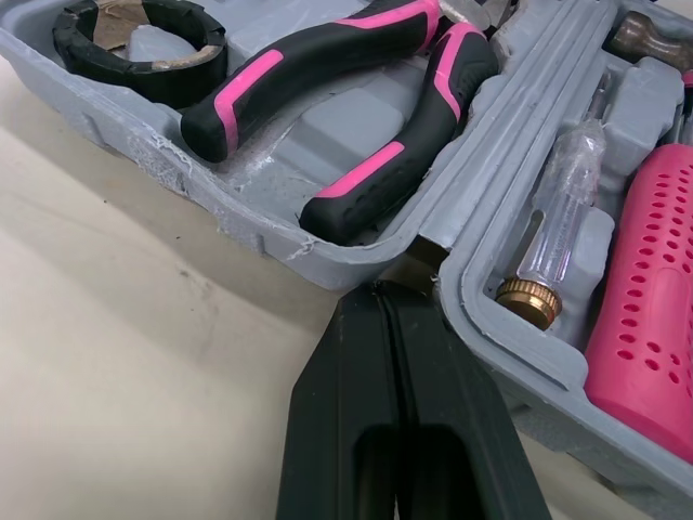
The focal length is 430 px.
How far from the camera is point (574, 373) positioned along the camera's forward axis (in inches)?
2.97

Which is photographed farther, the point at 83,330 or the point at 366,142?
the point at 366,142

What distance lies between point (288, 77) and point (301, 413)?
83mm

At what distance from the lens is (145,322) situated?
0.092 meters

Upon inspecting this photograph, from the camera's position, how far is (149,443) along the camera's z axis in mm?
80

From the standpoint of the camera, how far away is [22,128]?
112mm

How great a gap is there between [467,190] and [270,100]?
0.053 m

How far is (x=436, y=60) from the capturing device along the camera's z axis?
0.410 ft

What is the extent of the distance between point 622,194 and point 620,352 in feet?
0.216

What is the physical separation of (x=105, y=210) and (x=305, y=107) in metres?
0.058

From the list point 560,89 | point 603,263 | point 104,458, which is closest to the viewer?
point 104,458

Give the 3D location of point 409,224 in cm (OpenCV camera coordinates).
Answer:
(1.4, -0.7, 8.7)

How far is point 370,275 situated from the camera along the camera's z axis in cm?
8.6

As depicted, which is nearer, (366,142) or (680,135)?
(366,142)

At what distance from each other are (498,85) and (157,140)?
0.097 meters

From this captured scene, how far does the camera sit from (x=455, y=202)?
0.092 m

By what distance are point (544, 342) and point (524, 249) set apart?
2.5 centimetres

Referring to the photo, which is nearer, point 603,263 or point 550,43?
point 603,263

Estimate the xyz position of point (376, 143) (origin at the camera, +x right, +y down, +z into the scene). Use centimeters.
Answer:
(0.9, -3.2, 11.6)

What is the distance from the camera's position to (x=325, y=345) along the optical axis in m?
0.075

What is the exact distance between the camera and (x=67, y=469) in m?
0.076

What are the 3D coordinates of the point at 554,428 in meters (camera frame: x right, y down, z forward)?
(0.039, 0.031, 0.076)

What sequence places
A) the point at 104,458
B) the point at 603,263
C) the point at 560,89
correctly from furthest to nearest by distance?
1. the point at 560,89
2. the point at 603,263
3. the point at 104,458
